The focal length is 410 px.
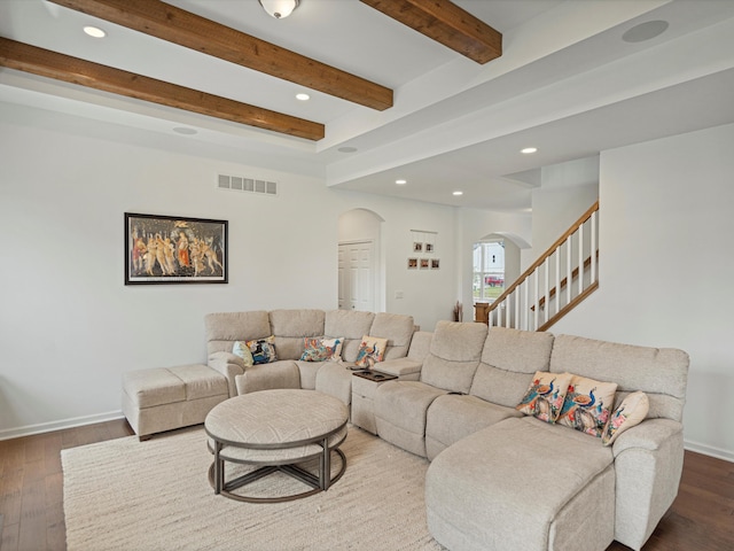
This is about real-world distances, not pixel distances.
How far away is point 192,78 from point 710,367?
502cm

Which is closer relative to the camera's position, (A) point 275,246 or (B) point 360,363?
(B) point 360,363

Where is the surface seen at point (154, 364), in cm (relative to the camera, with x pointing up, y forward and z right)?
(-95, 436, -229)

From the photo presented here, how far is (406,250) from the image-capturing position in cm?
691

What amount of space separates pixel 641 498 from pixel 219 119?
451 cm

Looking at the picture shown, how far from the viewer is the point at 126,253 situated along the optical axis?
4172 millimetres

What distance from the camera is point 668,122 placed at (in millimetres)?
3203

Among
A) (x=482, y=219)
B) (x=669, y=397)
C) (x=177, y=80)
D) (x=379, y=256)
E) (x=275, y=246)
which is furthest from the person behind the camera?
(x=482, y=219)

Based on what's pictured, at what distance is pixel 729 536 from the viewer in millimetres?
2262

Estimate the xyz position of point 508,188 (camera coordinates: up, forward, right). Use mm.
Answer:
(1286, 6020, 2103)

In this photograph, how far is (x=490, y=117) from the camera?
358cm

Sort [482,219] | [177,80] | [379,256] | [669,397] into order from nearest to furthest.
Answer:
[669,397] → [177,80] → [379,256] → [482,219]

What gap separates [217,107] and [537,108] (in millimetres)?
2865

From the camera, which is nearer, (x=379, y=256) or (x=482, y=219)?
(x=379, y=256)

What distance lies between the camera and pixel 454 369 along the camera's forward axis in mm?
3486

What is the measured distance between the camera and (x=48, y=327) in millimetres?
3789

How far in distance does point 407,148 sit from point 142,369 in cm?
366

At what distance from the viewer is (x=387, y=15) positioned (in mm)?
2391

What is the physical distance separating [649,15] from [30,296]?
5107 millimetres

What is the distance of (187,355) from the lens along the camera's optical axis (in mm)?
4566

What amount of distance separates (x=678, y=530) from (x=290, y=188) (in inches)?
195

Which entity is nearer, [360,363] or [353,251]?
[360,363]

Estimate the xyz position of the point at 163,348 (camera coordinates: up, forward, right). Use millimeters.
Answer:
(-793, 4414, -2216)
